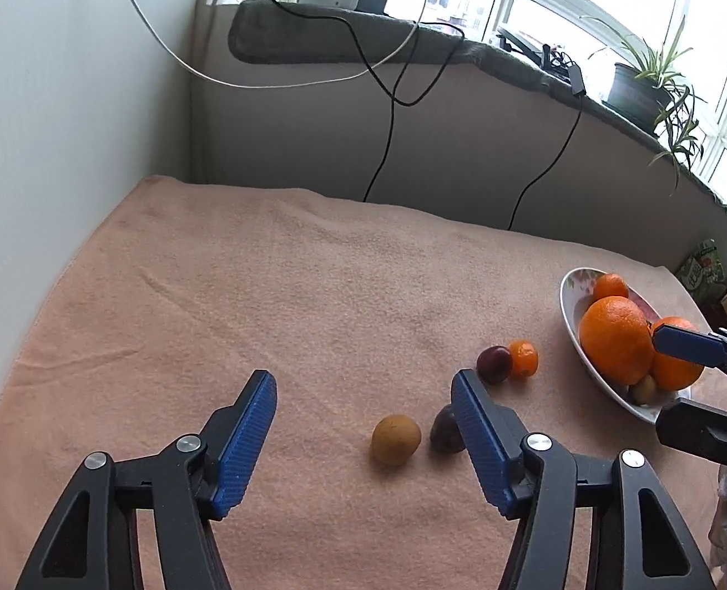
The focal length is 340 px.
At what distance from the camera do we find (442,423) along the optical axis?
0.544ft

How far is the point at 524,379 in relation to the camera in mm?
217

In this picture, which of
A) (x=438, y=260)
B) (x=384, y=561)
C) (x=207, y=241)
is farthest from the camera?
(x=438, y=260)

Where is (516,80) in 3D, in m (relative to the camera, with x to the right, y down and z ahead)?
(0.207, -0.287, 0.358)

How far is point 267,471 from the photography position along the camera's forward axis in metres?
0.14

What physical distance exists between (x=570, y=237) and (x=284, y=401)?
588 mm

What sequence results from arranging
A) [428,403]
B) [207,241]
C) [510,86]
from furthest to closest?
[510,86] → [207,241] → [428,403]

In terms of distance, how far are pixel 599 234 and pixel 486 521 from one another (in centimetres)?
61.8

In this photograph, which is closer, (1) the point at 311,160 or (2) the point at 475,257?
(2) the point at 475,257

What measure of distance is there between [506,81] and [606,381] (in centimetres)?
38.2

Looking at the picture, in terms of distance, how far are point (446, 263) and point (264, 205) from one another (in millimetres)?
170

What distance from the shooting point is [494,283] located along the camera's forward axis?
28.6cm

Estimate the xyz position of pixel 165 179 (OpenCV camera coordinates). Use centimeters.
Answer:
(-20.3, -11.7, 29.2)

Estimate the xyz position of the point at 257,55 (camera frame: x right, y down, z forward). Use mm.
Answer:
(-129, -289, 323)

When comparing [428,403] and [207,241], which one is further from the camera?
[207,241]

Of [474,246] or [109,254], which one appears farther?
[474,246]

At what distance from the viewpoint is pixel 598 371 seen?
20.7 centimetres

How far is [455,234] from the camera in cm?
32.6

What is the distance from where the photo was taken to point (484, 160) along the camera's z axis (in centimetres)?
43.6

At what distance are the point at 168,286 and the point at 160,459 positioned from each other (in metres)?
0.17

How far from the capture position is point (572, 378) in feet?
0.73

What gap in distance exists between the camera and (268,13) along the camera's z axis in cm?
28.9
